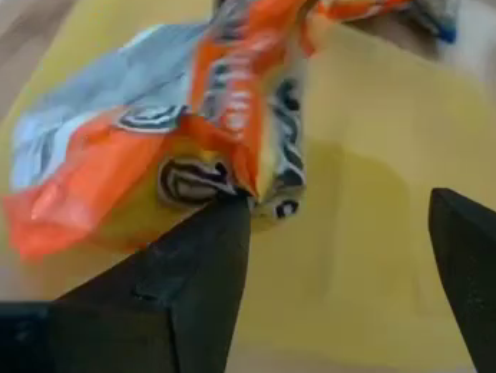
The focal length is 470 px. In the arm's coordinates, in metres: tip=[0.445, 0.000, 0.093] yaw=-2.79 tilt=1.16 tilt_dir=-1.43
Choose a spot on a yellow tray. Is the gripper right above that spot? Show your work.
Yellow tray: at (344, 301)
Going straight down, the gripper lands at: (218, 336)
Offset right in the picture ≈ 0.054 m
Offset up in the picture ≈ 0.023 m
Picture right, in the arm's axes = (cos(yaw), sin(yaw)) = (cos(-2.79), sin(-2.79)) = (-0.939, -0.344)
Picture up, in the arm's axes = (-sin(yaw), cos(yaw)) = (0.344, -0.939)
Move = offset right · picture right + offset up · picture up = 0.054 · (-0.939, -0.344) + 0.023 · (0.344, -0.939) = (-0.043, -0.040) m
Goal = tip + move = (0.445, 0.000) + (-0.043, -0.040) = (0.402, -0.040) m
Distance to move = √((-0.043)² + (-0.040)²) = 0.059 m
Lined up (within 0.02 m)? 0.059 ≥ 0.02, so no
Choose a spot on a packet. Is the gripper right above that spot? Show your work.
Packet: at (169, 126)
Going straight down, the gripper lands at: (218, 336)
Offset right in the picture ≈ -0.043 m
Offset up in the picture ≈ 0.006 m
Picture right, in the arm's axes = (cos(yaw), sin(yaw)) = (cos(-2.79), sin(-2.79)) = (-0.939, -0.344)
Picture up, in the arm's axes = (-sin(yaw), cos(yaw)) = (0.344, -0.939)
Move = offset right · picture right + offset up · picture up = -0.043 · (-0.939, -0.344) + 0.006 · (0.344, -0.939) = (0.042, 0.009) m
Goal = tip + move = (0.445, 0.000) + (0.042, 0.009) = (0.487, 0.009) m
Distance to move = √(0.042² + 0.009²) = 0.043 m
Lined up (within 0.02 m)? 0.043 ≥ 0.02, so no
